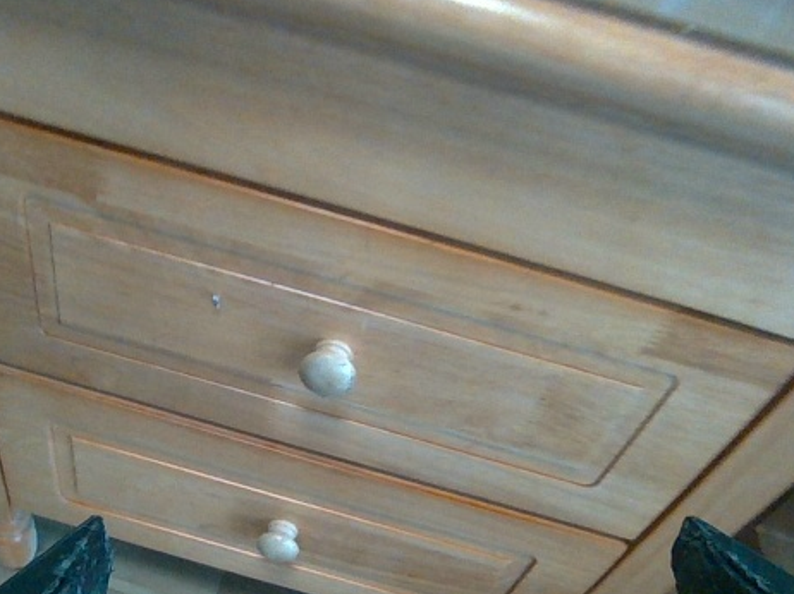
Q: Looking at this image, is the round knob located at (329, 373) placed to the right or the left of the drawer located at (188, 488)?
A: right
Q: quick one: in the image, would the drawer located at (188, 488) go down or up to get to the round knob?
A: up
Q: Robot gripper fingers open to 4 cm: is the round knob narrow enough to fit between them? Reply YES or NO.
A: YES
